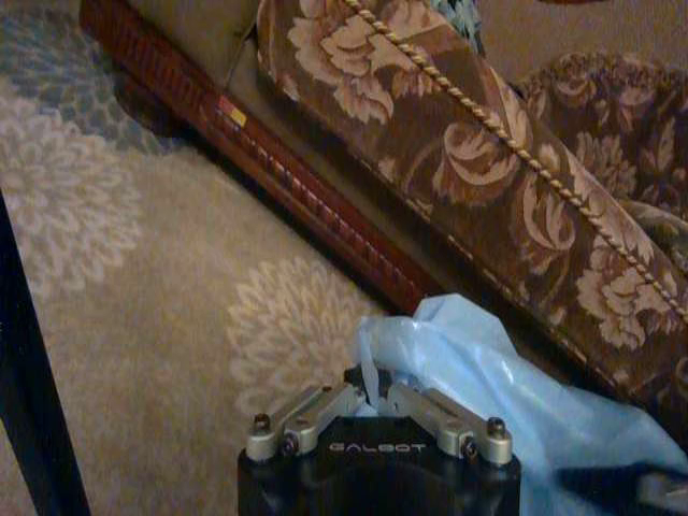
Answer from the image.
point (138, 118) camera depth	0.733 m
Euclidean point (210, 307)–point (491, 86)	0.552 m
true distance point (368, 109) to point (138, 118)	0.504 m
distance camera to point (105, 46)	0.653 m
